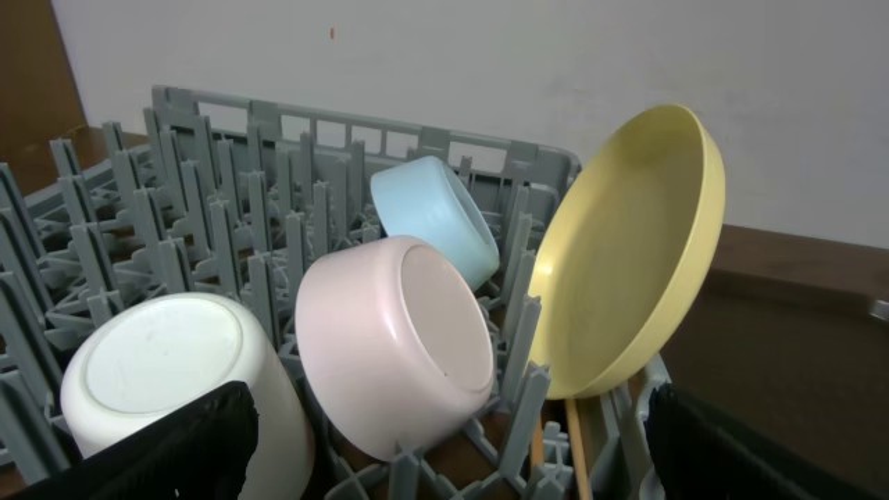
tool tip to the light blue bowl at 427,209 along axis ... 0.205 meters
the yellow plate at 628,247 observed depth ... 0.281 meters
the light blue bowl at 427,209 side relative to gripper (left/right) ... left
the yellow plate at 628,247 left/right of gripper ... right
